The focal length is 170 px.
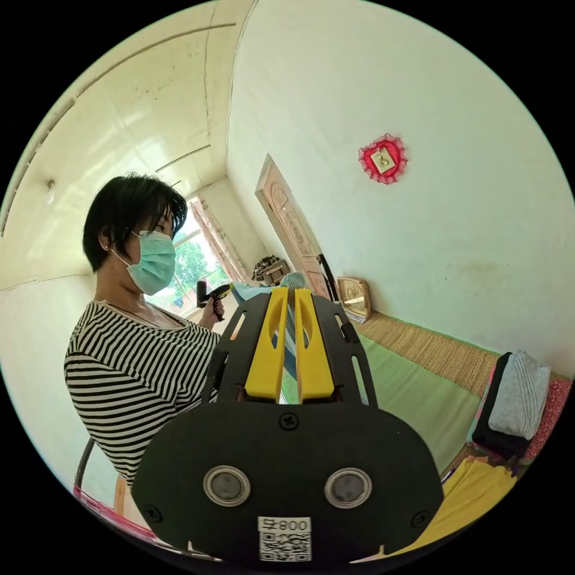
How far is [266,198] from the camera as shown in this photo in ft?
7.704

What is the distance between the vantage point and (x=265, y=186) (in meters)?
2.115

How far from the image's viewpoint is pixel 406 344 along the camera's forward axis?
95.5 cm

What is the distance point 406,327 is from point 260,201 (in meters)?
2.566

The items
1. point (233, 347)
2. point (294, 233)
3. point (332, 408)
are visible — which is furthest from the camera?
point (294, 233)

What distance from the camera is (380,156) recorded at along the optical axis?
24.41 inches

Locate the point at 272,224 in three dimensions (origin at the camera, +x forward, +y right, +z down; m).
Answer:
(2.529, -0.223, -1.085)

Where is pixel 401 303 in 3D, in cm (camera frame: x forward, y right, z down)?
(109.5, 86.9, 7.9)

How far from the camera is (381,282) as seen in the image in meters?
1.186

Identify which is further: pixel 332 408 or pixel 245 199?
pixel 245 199

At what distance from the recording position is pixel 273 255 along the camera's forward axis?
128.73 inches

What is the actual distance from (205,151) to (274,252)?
2.272 m

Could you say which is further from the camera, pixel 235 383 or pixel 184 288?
pixel 184 288

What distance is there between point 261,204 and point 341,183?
1.786 m

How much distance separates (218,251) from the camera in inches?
129.34

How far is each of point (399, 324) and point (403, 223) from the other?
78.3 cm

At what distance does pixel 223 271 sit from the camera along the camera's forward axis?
11.500 feet

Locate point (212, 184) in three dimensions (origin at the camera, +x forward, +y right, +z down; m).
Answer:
(3.019, -1.647, -2.398)

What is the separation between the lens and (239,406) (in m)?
0.048

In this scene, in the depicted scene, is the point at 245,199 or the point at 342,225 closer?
the point at 342,225

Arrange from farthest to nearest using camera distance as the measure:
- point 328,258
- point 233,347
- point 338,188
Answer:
point 328,258 > point 338,188 > point 233,347

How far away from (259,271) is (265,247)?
0.711 m

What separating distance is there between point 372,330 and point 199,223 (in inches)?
143.93
